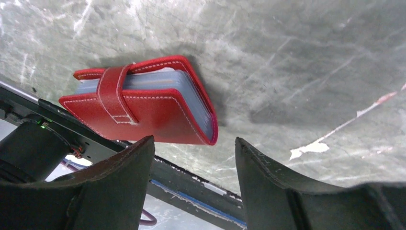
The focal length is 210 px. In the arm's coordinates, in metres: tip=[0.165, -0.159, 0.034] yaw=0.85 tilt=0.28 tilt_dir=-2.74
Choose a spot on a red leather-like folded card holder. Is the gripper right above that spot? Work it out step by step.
Red leather-like folded card holder: at (144, 108)
Where the gripper would land: (194, 140)
Error right in the image: about -0.030 m
Error up in the image: about 0.028 m
Image right, in the arm's axes = (cos(yaw), sin(yaw)) = (cos(0.85), sin(0.85)) = (0.660, 0.751)
Image up, in the arm's axes = (-sin(yaw), cos(yaw)) = (-0.751, 0.660)
Move = error right * image right + error up * image up = -0.030 * (0.660, 0.751) + 0.028 * (-0.751, 0.660) = (-0.041, -0.004) m
New position = tip + move = (0.165, -0.159) + (-0.041, -0.004) = (0.124, -0.163) m
Distance to move = sqrt((-0.041)^2 + (-0.004)^2) = 0.041 m
Lined up (within 0.02 m)? 0.041 >= 0.02, so no
